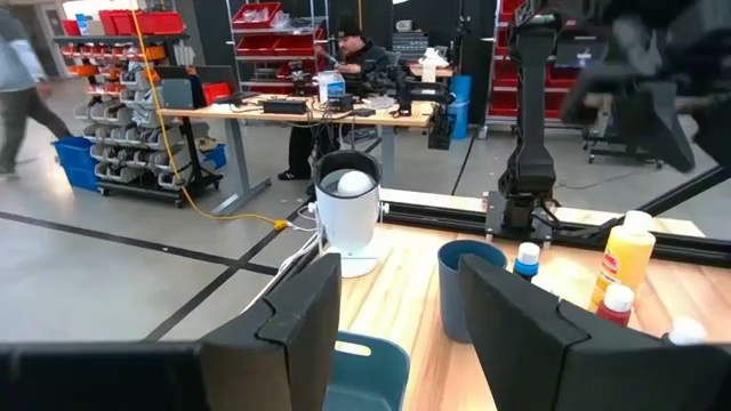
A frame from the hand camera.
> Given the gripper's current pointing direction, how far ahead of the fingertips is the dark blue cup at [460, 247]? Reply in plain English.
The approach depth from the fingertips to the dark blue cup at [460, 247] is about 35.0 centimeters.
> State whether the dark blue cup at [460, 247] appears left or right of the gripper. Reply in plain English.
In this image, the dark blue cup at [460, 247] sits on the gripper's right.
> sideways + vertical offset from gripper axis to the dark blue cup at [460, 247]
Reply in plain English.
To line the gripper up with the dark blue cup at [460, 247] in its own frame, it should move 11.2 centimeters right and 16.1 centimeters down.
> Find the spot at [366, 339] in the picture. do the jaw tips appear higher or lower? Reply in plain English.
The jaw tips are higher in the picture.
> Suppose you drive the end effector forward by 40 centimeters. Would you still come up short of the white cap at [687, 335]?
no
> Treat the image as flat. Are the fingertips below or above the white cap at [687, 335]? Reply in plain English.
The fingertips appear above the white cap at [687, 335] in the image.
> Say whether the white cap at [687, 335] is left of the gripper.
no
